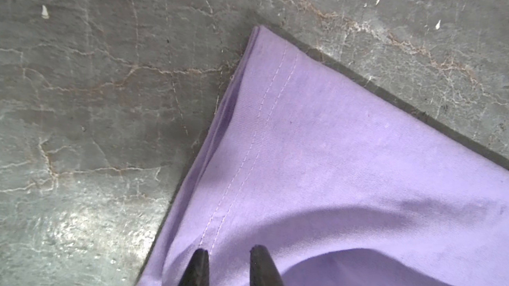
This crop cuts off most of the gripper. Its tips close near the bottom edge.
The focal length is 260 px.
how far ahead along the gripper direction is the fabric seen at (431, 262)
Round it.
4 centimeters
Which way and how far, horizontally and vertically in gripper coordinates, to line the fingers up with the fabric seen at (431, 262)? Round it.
right by 12 centimeters and down by 5 centimeters
